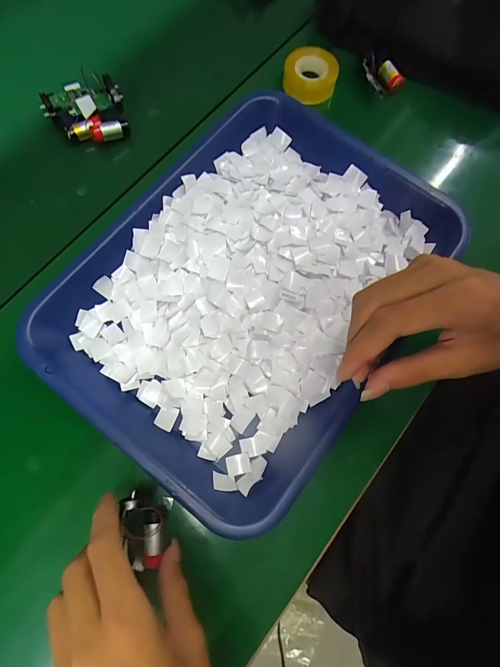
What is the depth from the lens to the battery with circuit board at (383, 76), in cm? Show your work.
Edges: (366, 55), (396, 92)
Physical size across the line of sight ≈ 5.2 cm
Apparent size = √((396 - 366)² + (92 - 55)²) = 48 px
Focal length ≈ 330 px
Depth = focal length · physical size / apparent size = 330 · 5.2 / 48 = 35.8 cm
